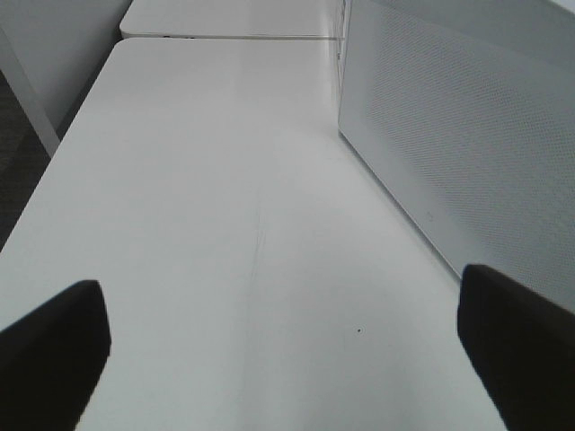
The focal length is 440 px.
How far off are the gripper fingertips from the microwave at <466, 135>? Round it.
11 in
